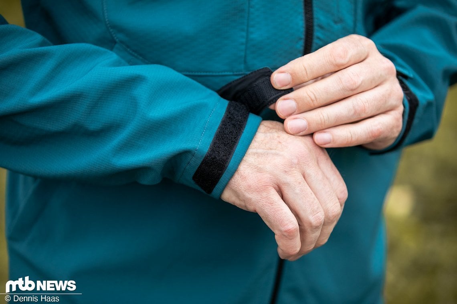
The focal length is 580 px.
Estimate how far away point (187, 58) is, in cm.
53.0
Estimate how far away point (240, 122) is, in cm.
49.0
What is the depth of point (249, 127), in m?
0.491
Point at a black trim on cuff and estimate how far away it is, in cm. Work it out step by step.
Position in the image: (222, 147)
Edge pixels: (203, 189), (242, 104)
Size in the image = √((242 - 203)² + (189 - 104)²) = 94 px
Actual size ≈ 7.8 cm
Depth = focal length × actual size / size in the image = 580 × 7.8 / 94 = 48.1 cm
